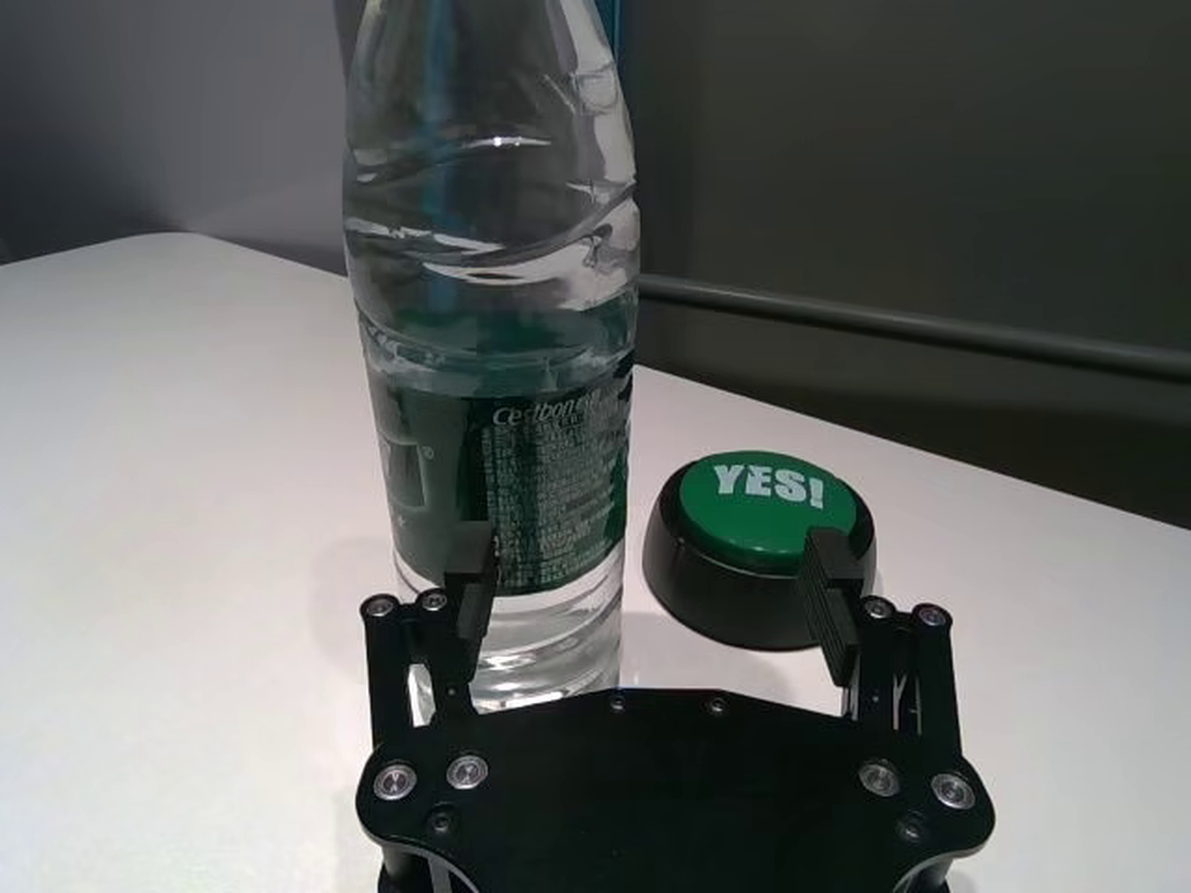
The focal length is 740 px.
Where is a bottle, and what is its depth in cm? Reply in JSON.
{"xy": [494, 231], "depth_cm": 14.0}
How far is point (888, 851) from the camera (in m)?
0.093
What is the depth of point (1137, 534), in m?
0.307
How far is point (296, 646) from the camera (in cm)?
25.3
